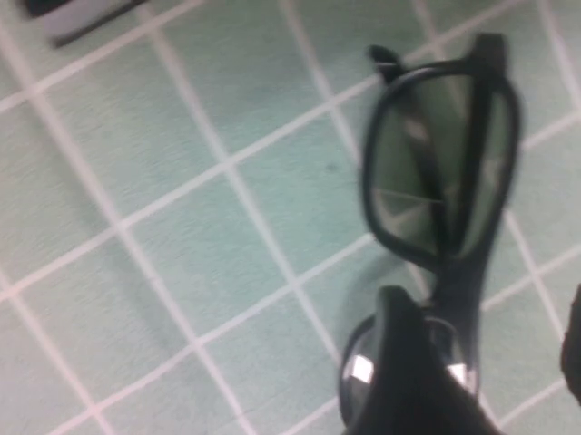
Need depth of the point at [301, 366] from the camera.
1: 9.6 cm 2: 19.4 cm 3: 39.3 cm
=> 2
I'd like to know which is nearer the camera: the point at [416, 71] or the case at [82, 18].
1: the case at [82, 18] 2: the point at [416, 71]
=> 1
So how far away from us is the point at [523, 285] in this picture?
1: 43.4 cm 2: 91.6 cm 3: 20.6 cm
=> 3
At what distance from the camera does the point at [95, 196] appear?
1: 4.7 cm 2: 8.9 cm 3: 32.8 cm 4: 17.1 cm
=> 4
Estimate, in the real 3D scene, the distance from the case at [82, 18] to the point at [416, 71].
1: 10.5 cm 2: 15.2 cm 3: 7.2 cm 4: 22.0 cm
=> 1
